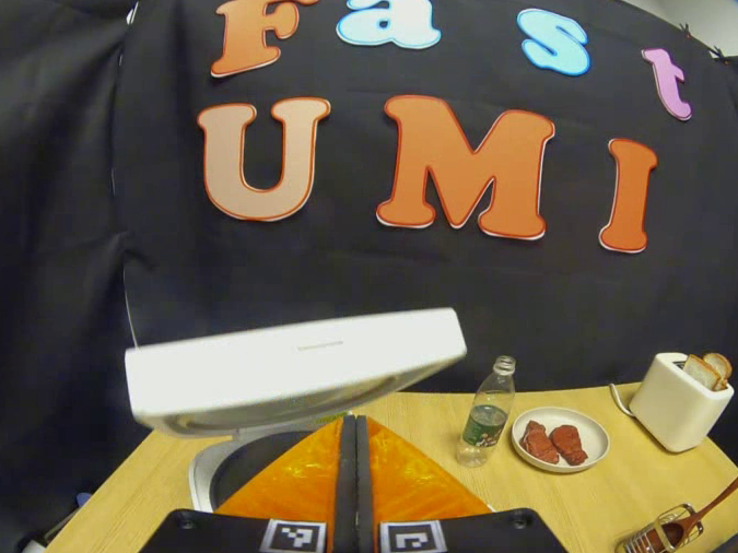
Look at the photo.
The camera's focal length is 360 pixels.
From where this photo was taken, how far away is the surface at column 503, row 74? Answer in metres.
0.586 metres
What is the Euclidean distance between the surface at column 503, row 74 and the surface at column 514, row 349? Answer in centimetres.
68.9 centimetres
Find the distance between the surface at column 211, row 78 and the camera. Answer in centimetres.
62.7 centimetres
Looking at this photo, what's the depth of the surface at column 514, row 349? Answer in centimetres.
73.7 centimetres
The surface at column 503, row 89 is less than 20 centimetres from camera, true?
no
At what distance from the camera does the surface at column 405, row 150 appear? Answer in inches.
25.2 inches
